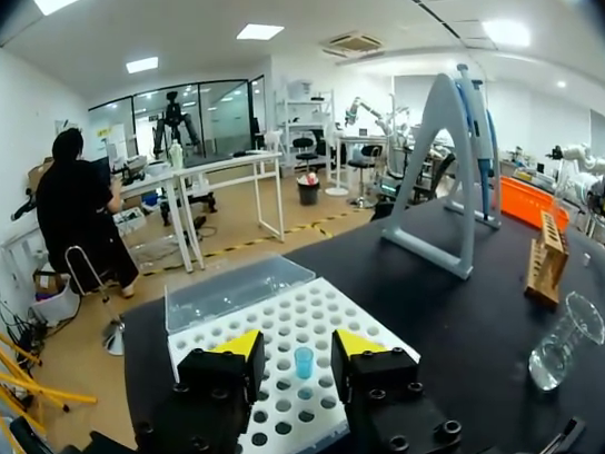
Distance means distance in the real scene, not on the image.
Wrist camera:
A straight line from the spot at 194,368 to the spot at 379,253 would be 323 mm long.
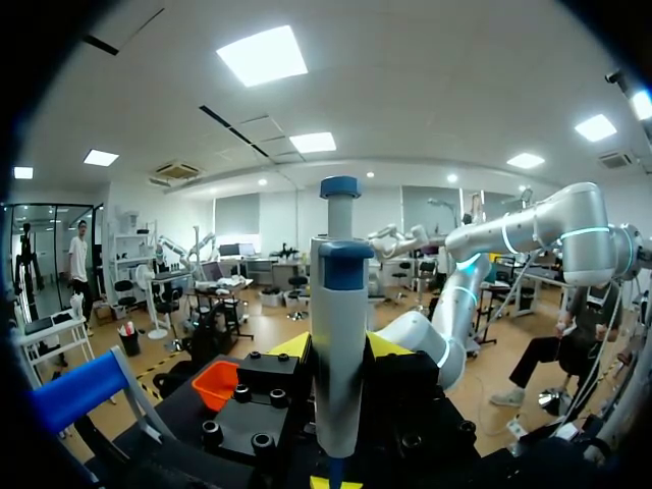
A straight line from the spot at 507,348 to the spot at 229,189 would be 6058 mm long.
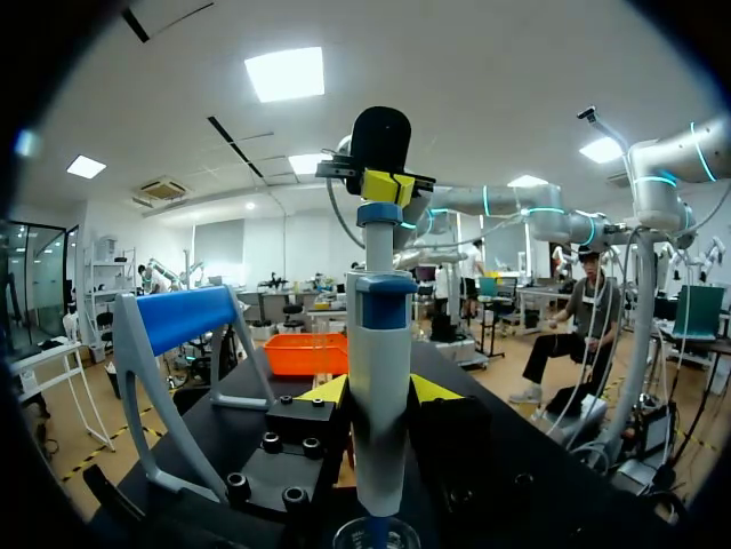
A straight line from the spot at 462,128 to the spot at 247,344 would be 2872 mm long.
